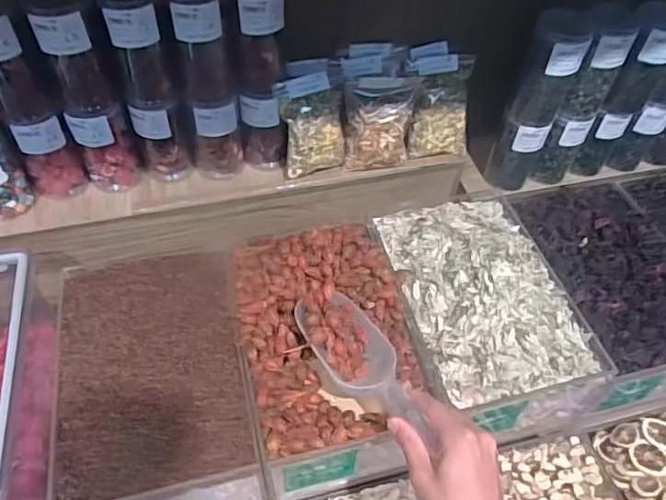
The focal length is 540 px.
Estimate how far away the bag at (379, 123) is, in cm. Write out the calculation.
Edges: (379, 76), (379, 168)
Real size ~ 12.0 cm
Size in pixels = 168 - 76 = 92 px
Distance = focal length * real size / size in pixels = 540 * 12.0 / 92 = 70.4 cm
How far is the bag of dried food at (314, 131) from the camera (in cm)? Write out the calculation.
Edges: (308, 74), (320, 170)
Real size ~ 12.6 cm
Size in pixels = sqrt((320 - 308)**2 + (170 - 74)**2) = 97 px
Distance = focal length * real size / size in pixels = 540 * 12.6 / 97 = 70.1 cm
